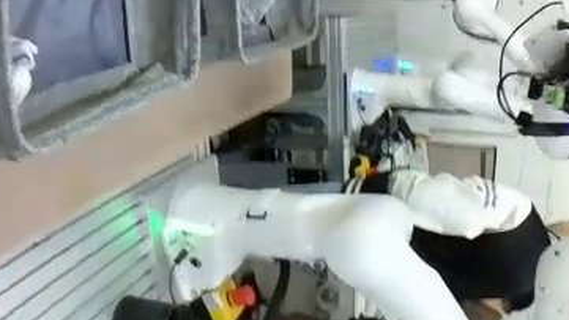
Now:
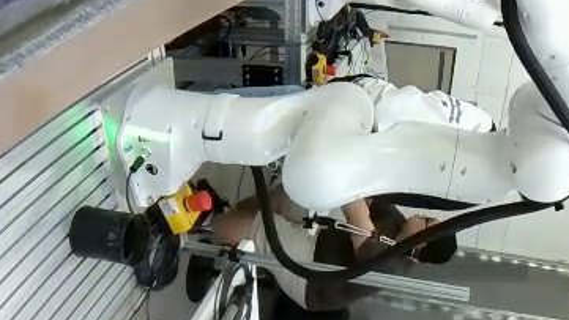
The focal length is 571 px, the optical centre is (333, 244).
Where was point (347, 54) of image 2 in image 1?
[389, 156]
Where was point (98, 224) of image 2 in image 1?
[141, 312]
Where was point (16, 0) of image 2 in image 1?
[62, 82]
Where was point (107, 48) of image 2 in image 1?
[151, 137]
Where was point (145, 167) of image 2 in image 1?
[189, 260]
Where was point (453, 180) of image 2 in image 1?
moved
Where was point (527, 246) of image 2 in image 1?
out of view
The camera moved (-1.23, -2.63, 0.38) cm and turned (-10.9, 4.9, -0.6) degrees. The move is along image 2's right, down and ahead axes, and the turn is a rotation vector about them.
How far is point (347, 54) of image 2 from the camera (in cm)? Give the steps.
Same point in image 1: (389, 156)
Lens distortion: too large to triangulate
Depth ≈ 227.9 cm
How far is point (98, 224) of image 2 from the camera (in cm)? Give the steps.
Same point in image 1: (141, 312)
Lens distortion: too large to triangulate
Depth ≈ 81.3 cm
